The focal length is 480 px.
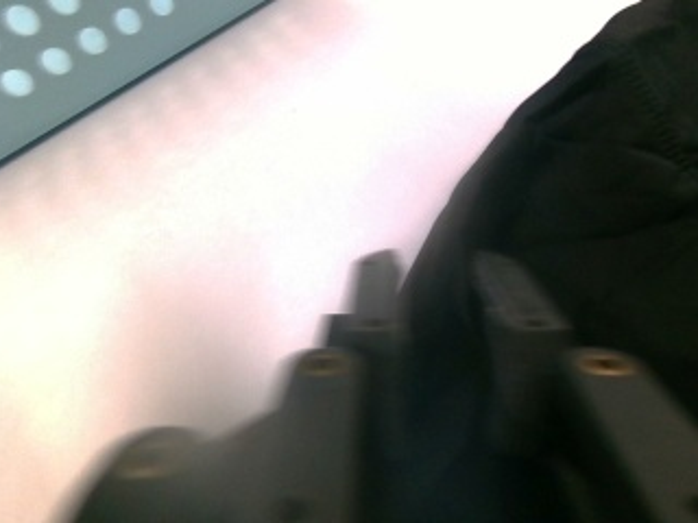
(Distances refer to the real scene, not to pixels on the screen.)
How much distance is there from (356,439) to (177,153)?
150 millimetres

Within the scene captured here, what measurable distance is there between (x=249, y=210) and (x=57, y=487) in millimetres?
89

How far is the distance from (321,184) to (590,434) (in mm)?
116

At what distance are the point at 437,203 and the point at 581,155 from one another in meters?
0.04

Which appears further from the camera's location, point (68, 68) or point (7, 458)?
point (68, 68)

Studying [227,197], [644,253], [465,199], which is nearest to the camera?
[644,253]

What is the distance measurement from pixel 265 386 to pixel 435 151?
3.55 inches

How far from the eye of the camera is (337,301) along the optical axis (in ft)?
0.43

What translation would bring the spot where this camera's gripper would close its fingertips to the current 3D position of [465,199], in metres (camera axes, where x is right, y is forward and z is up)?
(0.013, 0.015, 0.023)

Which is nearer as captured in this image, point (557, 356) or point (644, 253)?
point (557, 356)

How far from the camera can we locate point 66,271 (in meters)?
0.16

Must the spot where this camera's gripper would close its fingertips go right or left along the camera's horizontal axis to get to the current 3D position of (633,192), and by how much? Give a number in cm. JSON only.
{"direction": "right", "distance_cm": 5.1}

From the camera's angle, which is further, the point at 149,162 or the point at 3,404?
the point at 149,162

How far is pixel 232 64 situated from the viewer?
0.20 metres

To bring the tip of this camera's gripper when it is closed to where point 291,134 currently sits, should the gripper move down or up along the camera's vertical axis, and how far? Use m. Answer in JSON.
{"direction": "up", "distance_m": 0.052}

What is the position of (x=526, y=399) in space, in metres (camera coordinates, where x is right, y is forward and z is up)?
(0.029, 0.074, -0.022)

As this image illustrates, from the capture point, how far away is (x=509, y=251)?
111 millimetres

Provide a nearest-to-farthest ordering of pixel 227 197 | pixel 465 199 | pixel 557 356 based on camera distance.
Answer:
pixel 557 356
pixel 465 199
pixel 227 197

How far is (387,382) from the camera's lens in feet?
0.23

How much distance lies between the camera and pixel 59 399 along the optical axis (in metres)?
0.14

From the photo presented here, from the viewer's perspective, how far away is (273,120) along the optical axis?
17.8cm

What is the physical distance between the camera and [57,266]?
0.16m

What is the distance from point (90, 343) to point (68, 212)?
0.06m

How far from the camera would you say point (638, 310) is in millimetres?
91

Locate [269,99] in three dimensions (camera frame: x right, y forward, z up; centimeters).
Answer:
(-3.0, 18.5, 6.2)

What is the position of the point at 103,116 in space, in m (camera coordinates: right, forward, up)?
(-0.098, 0.198, 0.058)

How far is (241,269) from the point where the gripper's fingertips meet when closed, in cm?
6.2
